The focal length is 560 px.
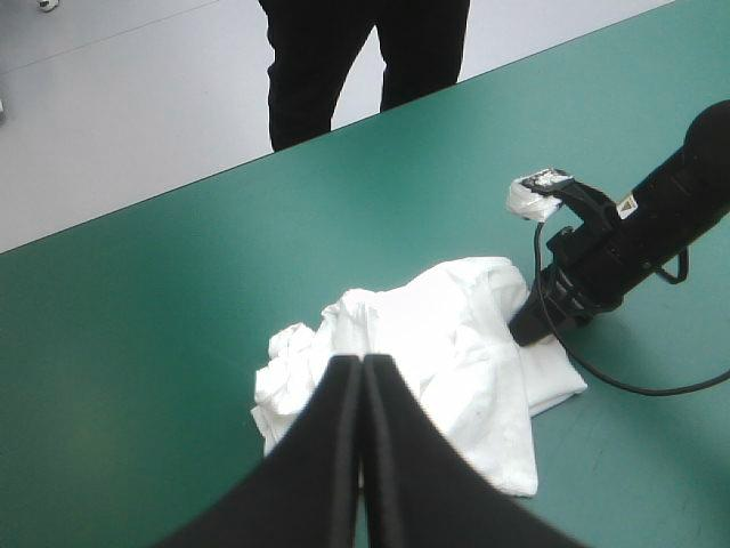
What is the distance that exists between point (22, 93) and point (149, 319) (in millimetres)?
1944

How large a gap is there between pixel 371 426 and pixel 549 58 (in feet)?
2.334

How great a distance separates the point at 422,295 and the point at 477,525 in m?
0.462

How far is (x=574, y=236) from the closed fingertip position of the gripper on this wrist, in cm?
35.9

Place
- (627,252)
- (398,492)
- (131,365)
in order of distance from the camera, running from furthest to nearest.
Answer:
(131,365) → (627,252) → (398,492)

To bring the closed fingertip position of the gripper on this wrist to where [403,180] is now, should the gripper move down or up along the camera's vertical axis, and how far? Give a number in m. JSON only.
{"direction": "up", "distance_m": 0.104}

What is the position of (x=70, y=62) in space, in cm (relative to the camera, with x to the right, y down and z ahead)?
(-109.8, -69.7, 215.9)

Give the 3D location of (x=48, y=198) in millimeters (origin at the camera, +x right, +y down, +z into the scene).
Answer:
(-980, -151, 1793)

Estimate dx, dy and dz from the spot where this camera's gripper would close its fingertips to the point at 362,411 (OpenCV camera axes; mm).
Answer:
(-1, -4, -25)

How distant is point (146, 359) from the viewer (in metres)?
0.542

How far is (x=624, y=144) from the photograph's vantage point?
2.047 feet

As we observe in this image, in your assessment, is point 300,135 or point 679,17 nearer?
point 679,17

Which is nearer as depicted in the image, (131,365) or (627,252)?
(627,252)

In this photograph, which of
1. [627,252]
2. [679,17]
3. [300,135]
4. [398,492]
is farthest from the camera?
[300,135]

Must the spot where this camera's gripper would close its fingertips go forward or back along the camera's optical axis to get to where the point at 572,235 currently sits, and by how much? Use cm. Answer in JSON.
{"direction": "forward", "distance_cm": 32.1}

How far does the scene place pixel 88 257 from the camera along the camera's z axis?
2.016 ft

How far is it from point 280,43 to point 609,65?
487 millimetres

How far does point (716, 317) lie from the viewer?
1.660ft

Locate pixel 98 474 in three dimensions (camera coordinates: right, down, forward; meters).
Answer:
(-0.224, 0.196, 0.488)

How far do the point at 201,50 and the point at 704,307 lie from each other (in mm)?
2012

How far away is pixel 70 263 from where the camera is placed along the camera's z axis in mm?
612

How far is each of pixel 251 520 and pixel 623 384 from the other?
0.483 metres

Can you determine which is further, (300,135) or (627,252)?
(300,135)

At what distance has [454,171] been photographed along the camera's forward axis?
0.628 meters

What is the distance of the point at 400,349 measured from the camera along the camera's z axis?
1.593ft

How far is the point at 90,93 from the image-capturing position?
2049 millimetres

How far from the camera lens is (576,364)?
1.633 ft
